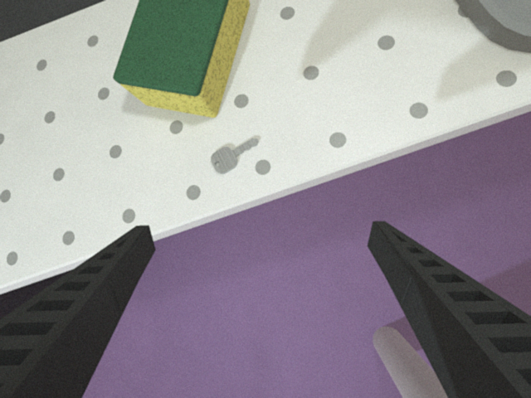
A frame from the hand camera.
Operator: need to line up on the sponge, how much each way
Give it in centimeters. Positive means right and down.
Robot: [-5.3, -6.8]
Operator: Must the end effector translate rightward to align with the key?
Robot: nope
Operator: Where is the spot at pixel (144, 138) vertically relative to where my hand is pointing, in the wrist camera image in centimeters? Positive means down.
Robot: -0.6
Operator: how far is the spot at pixel (107, 50) away from the gripper tips
Give it in centimeters.
Robot: 25.1
Operator: Estimate the left/right move needed to align the gripper with the spot at pixel (144, 138). Give it in centimeters. Use signs: + is right.
Robot: -9.8
Operator: Which side would I find the spot at pixel (141, 194) on relative to my fingers, left or right?
Robot: left
